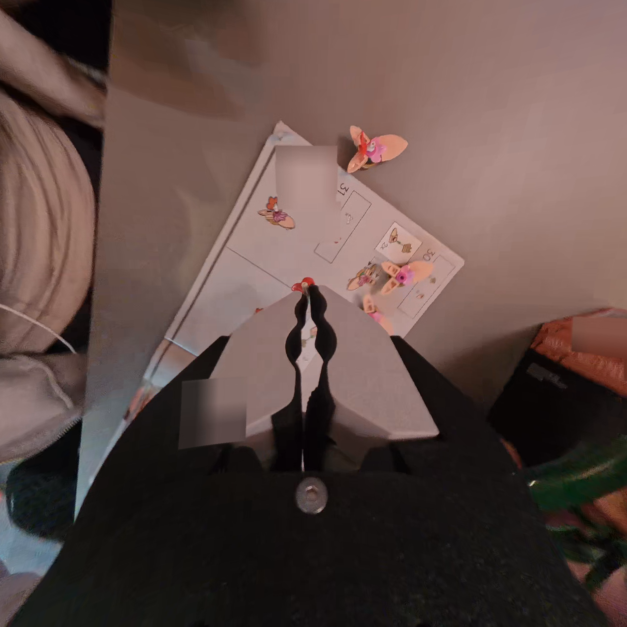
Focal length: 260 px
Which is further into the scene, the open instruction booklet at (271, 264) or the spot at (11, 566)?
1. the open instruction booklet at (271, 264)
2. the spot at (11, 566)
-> 2. the spot at (11, 566)
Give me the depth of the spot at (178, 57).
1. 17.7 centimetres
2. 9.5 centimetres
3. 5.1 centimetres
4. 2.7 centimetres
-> 1. 17.7 centimetres
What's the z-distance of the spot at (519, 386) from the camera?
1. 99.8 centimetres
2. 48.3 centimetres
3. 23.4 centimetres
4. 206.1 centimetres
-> 3. 23.4 centimetres
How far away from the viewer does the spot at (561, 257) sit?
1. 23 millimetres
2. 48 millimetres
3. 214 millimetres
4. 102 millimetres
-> 3. 214 millimetres
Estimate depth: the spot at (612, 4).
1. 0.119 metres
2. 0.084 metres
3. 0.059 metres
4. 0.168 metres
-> 4. 0.168 metres
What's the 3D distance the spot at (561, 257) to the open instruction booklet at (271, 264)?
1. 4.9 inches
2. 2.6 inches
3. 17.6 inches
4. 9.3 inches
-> 4. 9.3 inches
